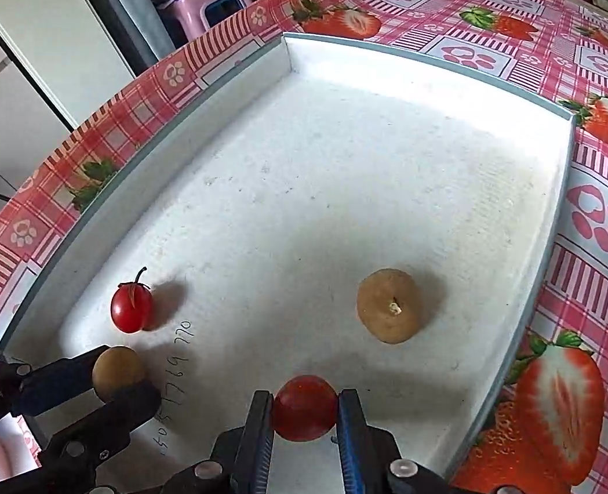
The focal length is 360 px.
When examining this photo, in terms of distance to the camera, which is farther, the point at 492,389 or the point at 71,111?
the point at 71,111

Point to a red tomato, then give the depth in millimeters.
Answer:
(305, 407), 106 millimeters

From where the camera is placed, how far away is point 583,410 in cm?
10.5

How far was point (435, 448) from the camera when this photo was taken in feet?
0.363

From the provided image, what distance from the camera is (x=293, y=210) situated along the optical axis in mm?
181

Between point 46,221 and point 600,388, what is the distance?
1.062 feet

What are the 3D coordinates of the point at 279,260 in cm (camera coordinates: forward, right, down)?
(16.7, -1.1, 0.6)

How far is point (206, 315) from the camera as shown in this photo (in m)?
0.158

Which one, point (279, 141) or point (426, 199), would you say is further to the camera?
point (279, 141)

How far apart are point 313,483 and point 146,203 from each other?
0.183 metres

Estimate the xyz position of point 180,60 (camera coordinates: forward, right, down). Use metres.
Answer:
(0.226, -0.088, -0.140)

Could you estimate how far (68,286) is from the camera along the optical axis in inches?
7.08

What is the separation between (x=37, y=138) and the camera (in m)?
0.949

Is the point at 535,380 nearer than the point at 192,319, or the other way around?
the point at 535,380

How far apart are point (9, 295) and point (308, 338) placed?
206 millimetres

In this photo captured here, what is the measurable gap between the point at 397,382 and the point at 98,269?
0.178 meters

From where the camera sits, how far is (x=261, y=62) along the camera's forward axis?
0.774ft

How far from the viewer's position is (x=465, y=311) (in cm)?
13.8
